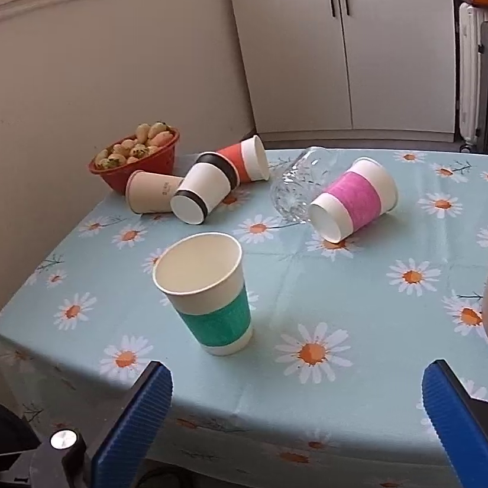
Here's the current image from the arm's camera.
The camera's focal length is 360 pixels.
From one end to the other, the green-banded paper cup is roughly 106 mm.
